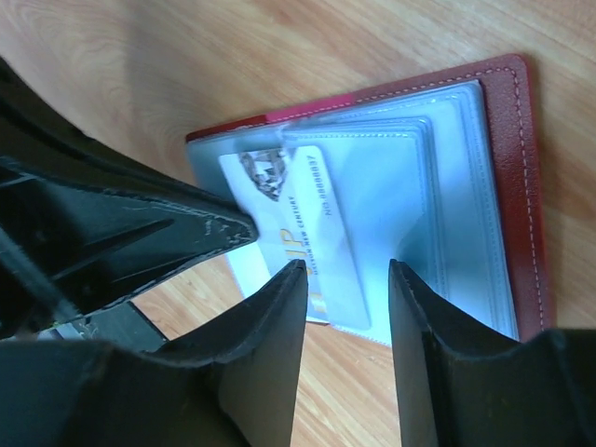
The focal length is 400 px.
Q: Suppose another picture is butted against this photo's right edge. Is the red cover at column 500, row 72 nearer that shared border than the opposite edge?
A: Yes
Q: If each half of the frame held a separate inventory, which half's inventory, left or right, would be missing the red cover at column 500, row 72?
A: Left
